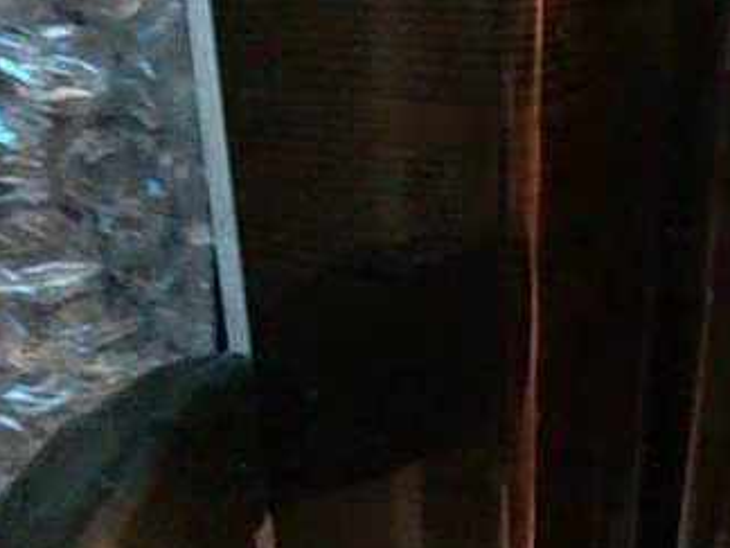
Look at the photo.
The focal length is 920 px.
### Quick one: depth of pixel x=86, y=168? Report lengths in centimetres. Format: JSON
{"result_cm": 9.7}

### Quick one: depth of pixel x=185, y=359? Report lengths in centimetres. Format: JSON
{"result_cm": 10.2}

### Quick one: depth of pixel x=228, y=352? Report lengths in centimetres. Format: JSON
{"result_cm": 10.1}

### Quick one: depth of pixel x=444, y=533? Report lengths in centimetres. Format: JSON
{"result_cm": 10.1}

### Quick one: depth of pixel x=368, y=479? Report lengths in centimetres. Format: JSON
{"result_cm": 10.0}

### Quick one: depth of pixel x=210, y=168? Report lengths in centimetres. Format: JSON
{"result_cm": 9.2}

